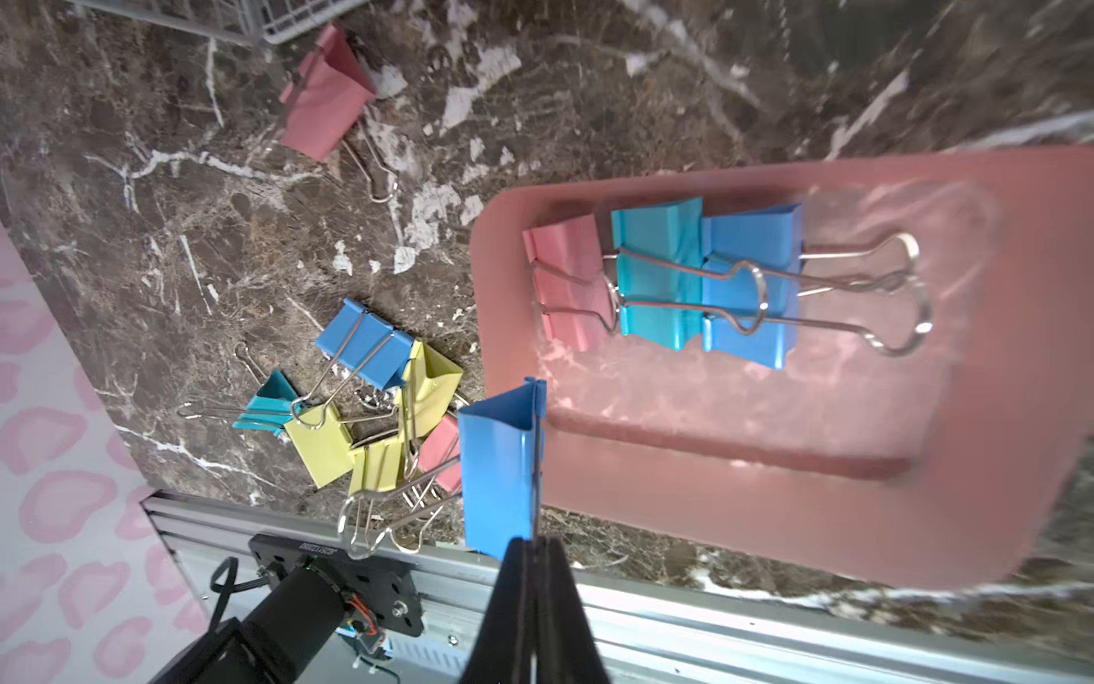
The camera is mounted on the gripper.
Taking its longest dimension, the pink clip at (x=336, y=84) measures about 2 inches.
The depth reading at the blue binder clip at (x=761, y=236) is 5 inches.
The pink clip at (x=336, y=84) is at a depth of 7 inches.
